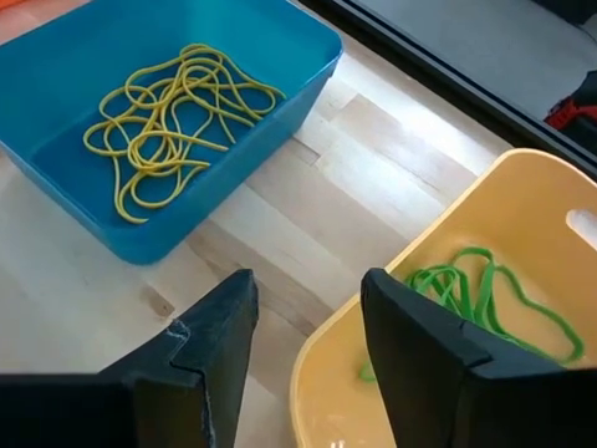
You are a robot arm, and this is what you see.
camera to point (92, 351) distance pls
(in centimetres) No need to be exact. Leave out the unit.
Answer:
20
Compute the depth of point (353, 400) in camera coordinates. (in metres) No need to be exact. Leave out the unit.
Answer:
0.22
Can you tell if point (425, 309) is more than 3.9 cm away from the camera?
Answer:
Yes
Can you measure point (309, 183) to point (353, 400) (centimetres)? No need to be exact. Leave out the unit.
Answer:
14
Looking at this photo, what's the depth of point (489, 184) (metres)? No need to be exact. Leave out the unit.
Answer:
0.23
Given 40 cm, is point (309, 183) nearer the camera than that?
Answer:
Yes
